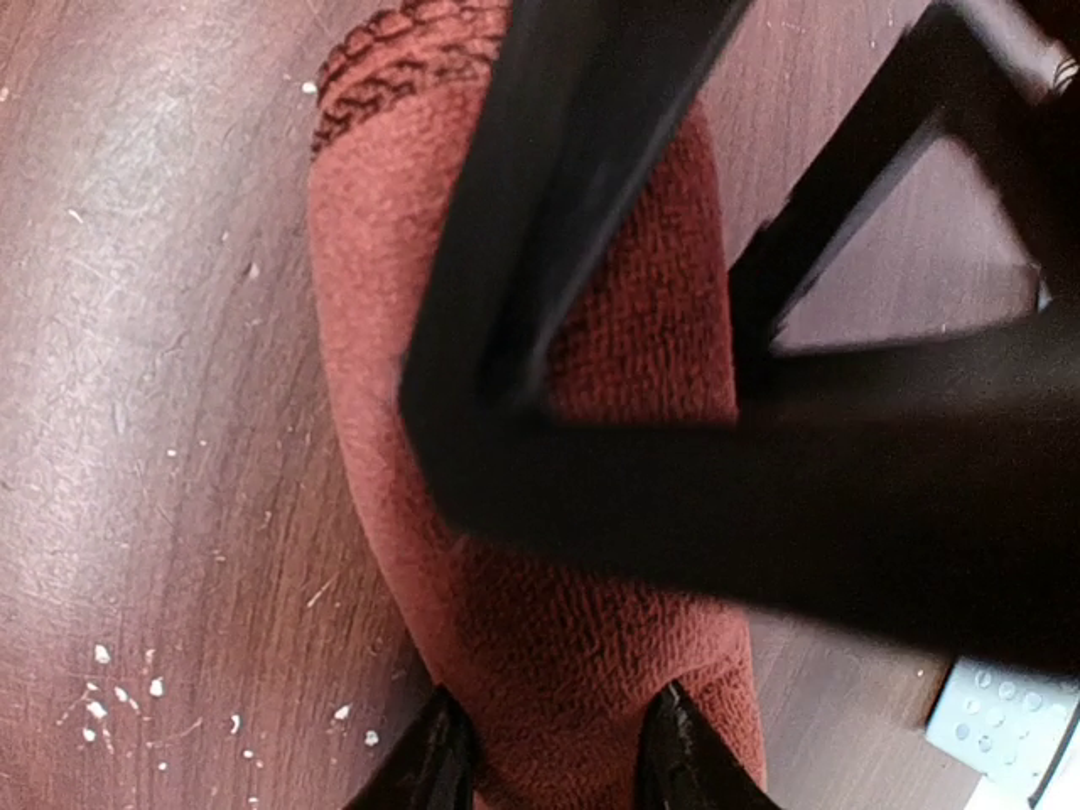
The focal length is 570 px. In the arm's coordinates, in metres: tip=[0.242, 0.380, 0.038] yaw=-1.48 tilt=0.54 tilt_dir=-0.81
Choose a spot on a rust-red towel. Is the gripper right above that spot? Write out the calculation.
Rust-red towel: pixel (557, 657)
Going straight down, the gripper lands at: (557, 708)
Gap right in the image ≈ -0.009 m
Gap up in the image ≈ 0.023 m
Image right, in the arm's axes = (cos(yaw), sin(yaw)) = (cos(-1.48), sin(-1.48)) = (0.091, -0.996)
Image up, in the arm's axes = (-sin(yaw), cos(yaw)) = (0.996, 0.091)
Move = gap right × image right + gap up × image up = -0.009 × (0.091, -0.996) + 0.023 × (0.996, 0.091) = (0.022, 0.011) m
Target = tip + move = (0.242, 0.380) + (0.022, 0.011) = (0.264, 0.391) m
Length of the move = √(0.022² + 0.011²) = 0.025 m
Lined up (within 0.02 m)? 0.025 ≥ 0.02, so no
